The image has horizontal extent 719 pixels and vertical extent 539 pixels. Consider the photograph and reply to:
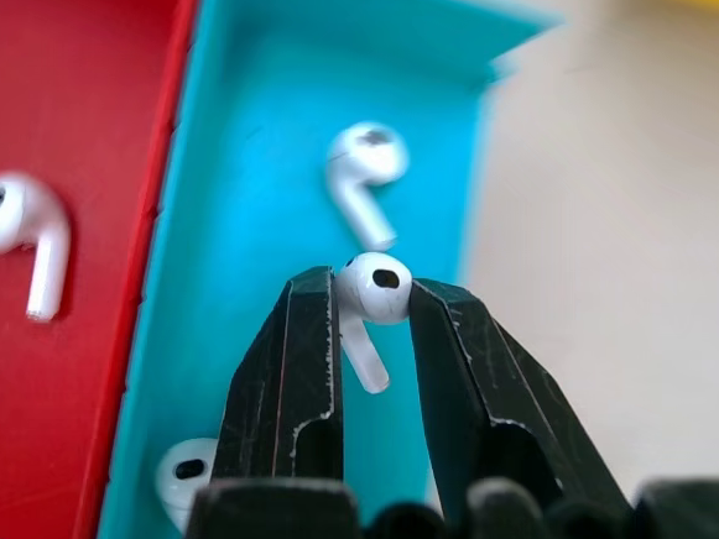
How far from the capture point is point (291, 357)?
2.73 inches

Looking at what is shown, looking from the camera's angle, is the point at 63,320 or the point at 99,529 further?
the point at 63,320

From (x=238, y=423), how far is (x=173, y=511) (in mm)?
61

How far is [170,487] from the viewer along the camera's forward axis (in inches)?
4.15

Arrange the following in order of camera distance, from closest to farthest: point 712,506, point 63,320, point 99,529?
point 712,506, point 99,529, point 63,320

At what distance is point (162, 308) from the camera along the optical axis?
0.329 feet

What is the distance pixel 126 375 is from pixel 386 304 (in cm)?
5.6

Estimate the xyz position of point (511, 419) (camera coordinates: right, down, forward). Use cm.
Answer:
(1.9, 1.9, 6.3)

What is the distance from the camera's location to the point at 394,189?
131 mm

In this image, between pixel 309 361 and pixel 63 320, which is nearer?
pixel 309 361

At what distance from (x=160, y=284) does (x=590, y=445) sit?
79 millimetres

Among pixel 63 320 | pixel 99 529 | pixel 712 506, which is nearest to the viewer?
pixel 712 506

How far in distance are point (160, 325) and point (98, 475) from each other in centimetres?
3.3

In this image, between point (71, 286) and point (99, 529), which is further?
point (71, 286)

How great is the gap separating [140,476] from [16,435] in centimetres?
3.1

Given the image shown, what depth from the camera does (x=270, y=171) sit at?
0.409 feet

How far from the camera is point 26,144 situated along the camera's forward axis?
115 mm

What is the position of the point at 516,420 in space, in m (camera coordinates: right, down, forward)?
(0.020, 0.019, 0.063)

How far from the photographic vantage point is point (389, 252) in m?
0.129

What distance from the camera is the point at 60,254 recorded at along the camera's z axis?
11.2cm

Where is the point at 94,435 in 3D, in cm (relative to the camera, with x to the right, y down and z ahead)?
(-5.7, 3.6, 10.3)

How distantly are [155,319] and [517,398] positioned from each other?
2.75 inches

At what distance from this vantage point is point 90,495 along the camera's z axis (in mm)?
97
